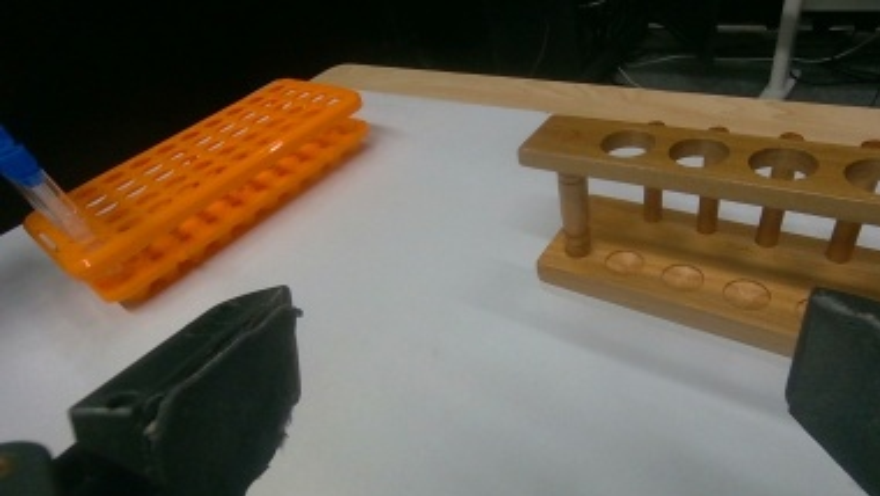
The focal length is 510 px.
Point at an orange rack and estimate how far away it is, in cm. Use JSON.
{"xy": [165, 209], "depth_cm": 34.1}
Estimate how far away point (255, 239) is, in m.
0.378
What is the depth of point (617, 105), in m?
0.458
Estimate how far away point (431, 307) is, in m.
0.289
